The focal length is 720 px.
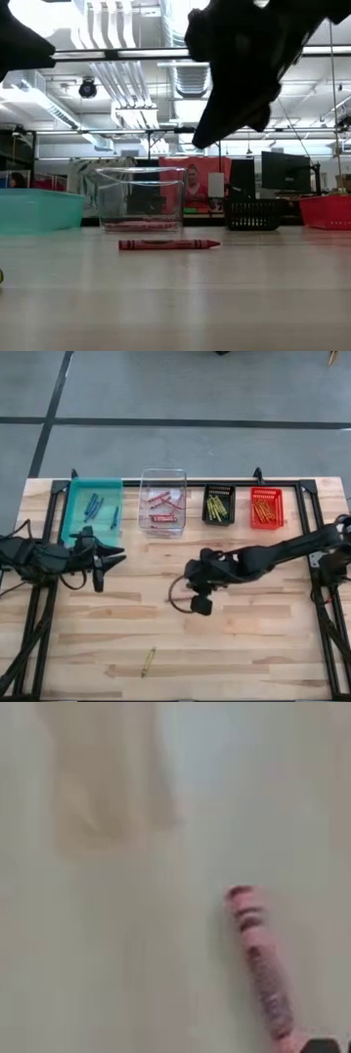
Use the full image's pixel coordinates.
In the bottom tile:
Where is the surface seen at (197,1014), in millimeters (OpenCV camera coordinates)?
(7, 41, 214)

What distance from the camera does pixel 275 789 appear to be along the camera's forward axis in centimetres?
23.5

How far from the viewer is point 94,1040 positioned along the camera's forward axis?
219 millimetres

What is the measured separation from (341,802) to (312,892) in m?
0.032

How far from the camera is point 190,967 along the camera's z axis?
0.220 meters

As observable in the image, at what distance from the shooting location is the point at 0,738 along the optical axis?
0.270m

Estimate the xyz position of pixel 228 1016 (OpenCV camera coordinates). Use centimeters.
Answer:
(1.6, 4.1, 21.1)

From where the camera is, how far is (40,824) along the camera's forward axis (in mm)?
252

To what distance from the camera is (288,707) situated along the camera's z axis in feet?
0.806

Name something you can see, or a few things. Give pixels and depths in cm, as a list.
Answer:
- red crayon (261, 970): 21.1 cm

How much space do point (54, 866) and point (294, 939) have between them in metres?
0.084

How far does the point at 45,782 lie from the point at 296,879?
94 millimetres

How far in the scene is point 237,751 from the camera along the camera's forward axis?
0.801 feet

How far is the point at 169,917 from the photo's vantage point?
228mm
